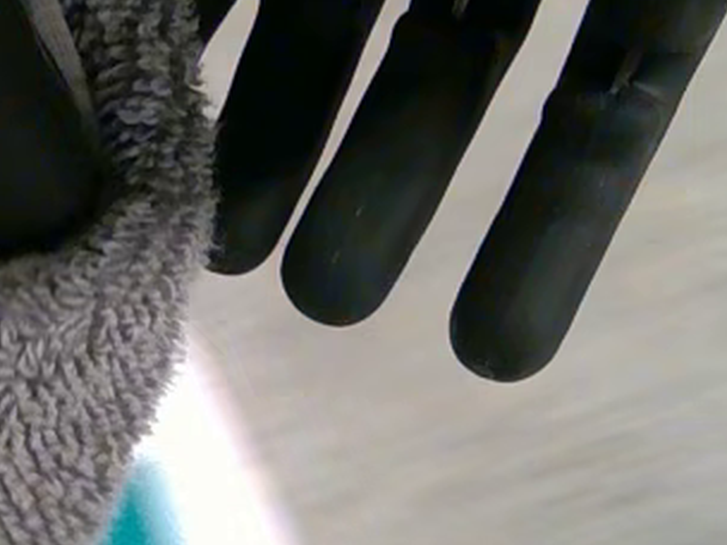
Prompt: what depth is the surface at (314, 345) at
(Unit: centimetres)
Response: 64.9 centimetres.

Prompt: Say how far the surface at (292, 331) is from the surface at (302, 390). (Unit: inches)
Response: 1.7 inches.

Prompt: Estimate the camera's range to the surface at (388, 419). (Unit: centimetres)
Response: 65.4 centimetres.

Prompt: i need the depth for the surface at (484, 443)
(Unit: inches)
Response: 25.5 inches.

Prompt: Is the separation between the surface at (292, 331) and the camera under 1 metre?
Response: Yes.

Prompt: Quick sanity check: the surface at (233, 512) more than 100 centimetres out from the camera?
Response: No.

